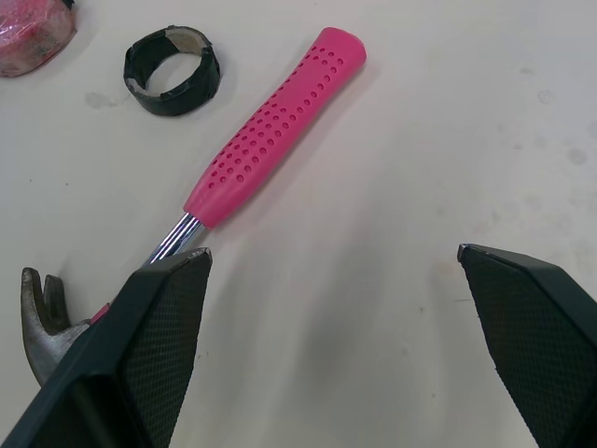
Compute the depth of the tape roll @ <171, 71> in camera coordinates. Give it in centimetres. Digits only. 17.5
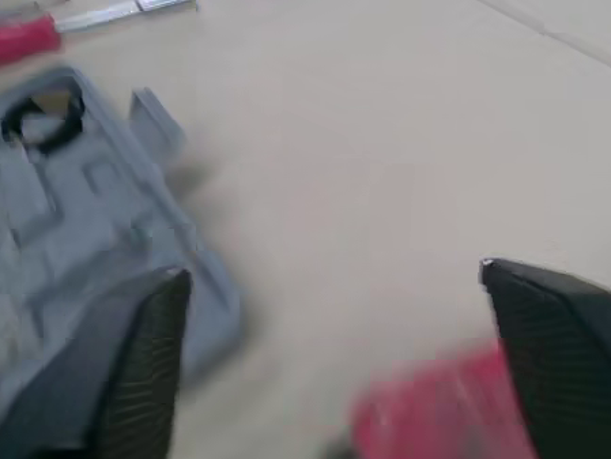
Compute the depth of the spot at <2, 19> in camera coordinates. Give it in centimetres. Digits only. 39.7
